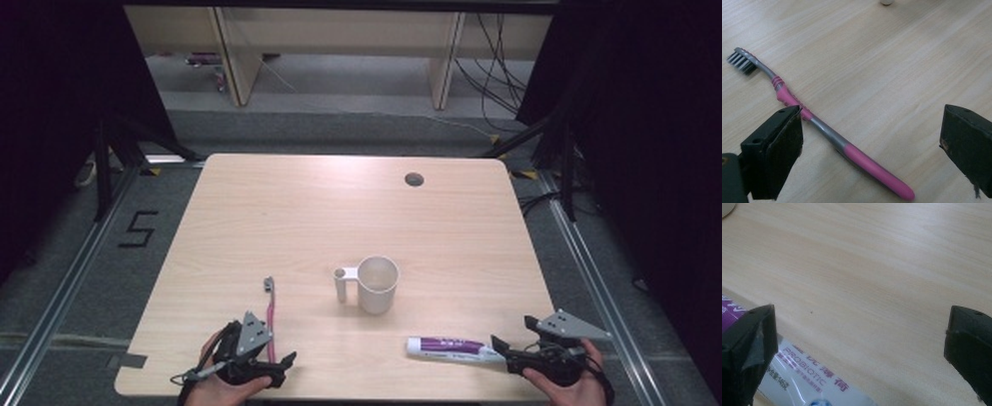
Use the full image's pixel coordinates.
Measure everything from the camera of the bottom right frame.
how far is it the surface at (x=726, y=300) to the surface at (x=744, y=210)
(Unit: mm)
148 millimetres.
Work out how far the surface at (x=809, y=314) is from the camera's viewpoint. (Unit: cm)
16.6 centimetres.
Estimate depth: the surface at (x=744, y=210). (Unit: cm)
23.5 centimetres.
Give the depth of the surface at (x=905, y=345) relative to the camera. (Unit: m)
0.155 metres.
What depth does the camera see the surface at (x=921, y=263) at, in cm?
19.7 centimetres.
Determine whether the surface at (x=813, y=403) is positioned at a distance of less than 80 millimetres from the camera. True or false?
False.
